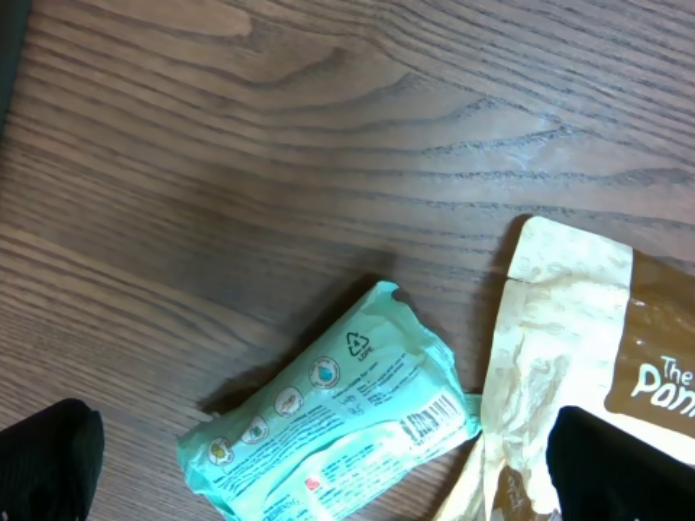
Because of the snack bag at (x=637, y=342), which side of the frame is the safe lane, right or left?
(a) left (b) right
a
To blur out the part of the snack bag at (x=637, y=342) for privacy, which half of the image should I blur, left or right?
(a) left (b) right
b
